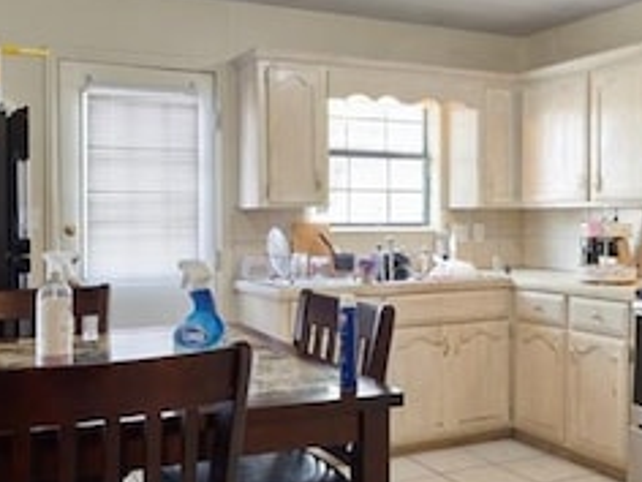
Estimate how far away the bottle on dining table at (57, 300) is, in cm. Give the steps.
Endpoints: (55, 251), (54, 362)
Physical size ≈ 27.7 cm
Size in the image = √((55 - 54)² + (362 - 251)²) = 111 px
Focal length ≈ 770 px
Depth = focal length × physical size / size in the image = 770 × 27.7 / 111 = 192.2 cm
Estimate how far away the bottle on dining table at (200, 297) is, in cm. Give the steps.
Endpoints: (203, 261), (196, 350)
Physical size ≈ 23.0 cm
Size in the image = √((203 - 196)² + (350 - 261)²) = 89 px
Depth = focal length × physical size / size in the image = 770 × 23.0 / 89 = 199.0 cm
